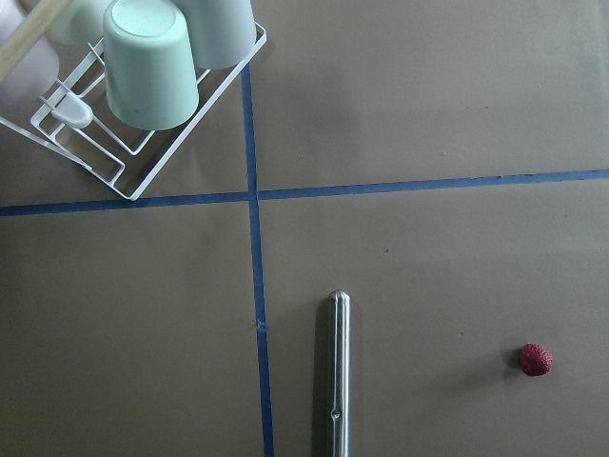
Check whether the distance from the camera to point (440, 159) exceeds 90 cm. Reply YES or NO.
NO
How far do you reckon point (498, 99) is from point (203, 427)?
roughly 46.0 cm
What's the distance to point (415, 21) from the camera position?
roughly 48.3 cm
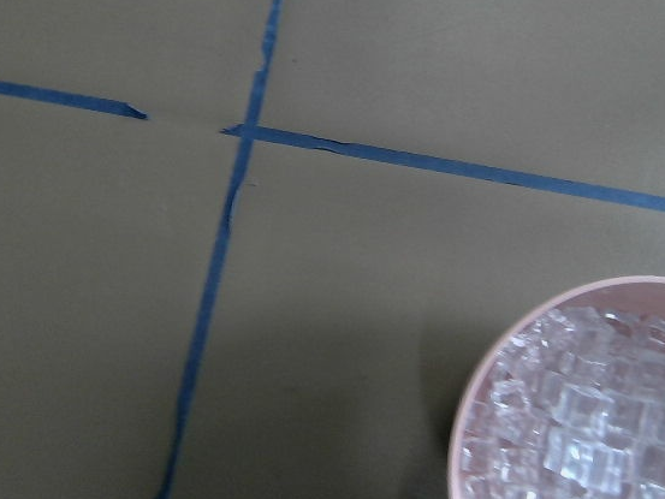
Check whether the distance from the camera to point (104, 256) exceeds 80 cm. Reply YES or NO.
NO
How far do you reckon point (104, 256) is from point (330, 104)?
roughly 17.5 cm
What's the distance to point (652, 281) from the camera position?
roughly 27.1 cm
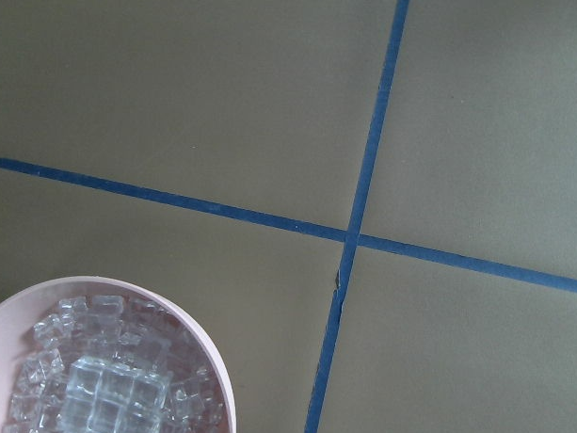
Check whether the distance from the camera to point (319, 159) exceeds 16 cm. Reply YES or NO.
YES
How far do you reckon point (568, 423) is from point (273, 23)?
roughly 41.1 cm
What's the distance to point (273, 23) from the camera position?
roughly 39.1 cm
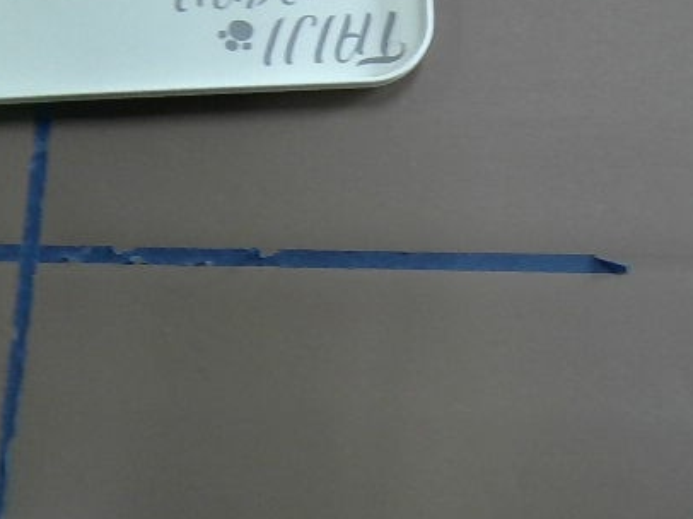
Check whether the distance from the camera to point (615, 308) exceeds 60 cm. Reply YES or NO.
NO
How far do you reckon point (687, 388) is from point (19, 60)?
roughly 40.8 cm
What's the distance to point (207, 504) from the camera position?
roughly 39.9 cm
